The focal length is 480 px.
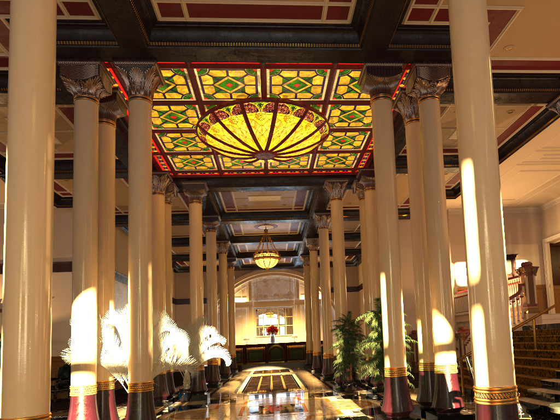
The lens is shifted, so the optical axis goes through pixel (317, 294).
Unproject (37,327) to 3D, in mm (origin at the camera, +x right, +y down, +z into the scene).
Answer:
(-2237, 261, 3805)

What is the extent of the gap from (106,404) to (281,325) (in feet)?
70.3

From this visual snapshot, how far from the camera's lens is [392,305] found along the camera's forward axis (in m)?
7.54

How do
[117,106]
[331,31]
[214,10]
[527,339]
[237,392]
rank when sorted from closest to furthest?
[214,10]
[331,31]
[117,106]
[527,339]
[237,392]

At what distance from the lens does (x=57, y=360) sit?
14.9 metres

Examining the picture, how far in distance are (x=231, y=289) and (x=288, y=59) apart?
57.8ft

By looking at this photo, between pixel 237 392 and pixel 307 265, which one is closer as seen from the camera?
pixel 237 392

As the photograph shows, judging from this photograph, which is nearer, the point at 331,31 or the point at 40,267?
the point at 40,267

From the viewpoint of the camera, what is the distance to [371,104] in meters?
8.01

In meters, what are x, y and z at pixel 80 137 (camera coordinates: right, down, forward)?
(-3.69, -2.42, 7.33)

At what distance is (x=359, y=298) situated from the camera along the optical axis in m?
29.5

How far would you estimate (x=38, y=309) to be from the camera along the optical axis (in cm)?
382

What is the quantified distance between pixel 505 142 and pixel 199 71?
7813 mm

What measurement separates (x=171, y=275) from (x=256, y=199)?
174 inches

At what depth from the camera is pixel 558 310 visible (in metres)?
19.5

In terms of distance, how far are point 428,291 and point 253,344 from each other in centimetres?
1847

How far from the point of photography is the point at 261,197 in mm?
15719

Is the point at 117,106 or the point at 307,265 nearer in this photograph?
the point at 117,106

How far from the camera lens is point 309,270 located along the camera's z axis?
24.9 m

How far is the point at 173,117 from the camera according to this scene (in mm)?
9927

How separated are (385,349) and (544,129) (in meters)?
6.89

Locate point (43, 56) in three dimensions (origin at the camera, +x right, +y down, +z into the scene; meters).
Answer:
(-2.35, -2.02, 4.03)

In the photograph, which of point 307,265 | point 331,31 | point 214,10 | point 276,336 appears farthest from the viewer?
point 276,336
